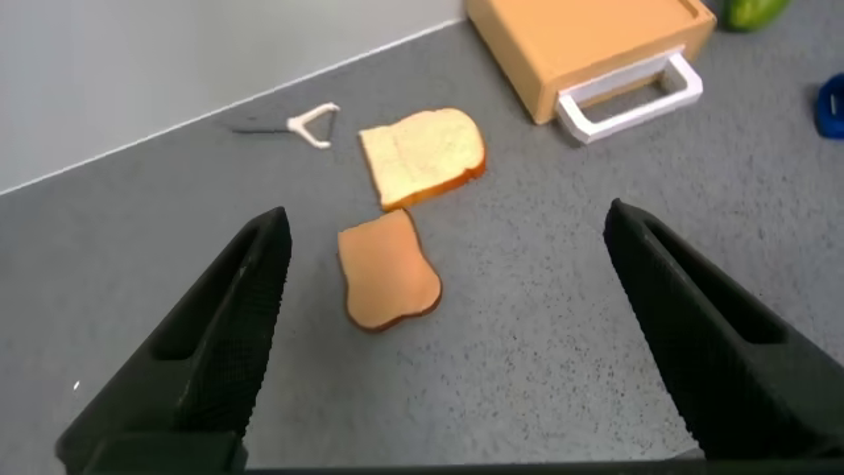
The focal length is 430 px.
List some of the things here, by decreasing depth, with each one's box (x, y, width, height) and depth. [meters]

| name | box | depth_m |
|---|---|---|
| bread slice | [360, 108, 125, 103] | 0.483 |
| bread slice | [338, 210, 104, 121] | 0.428 |

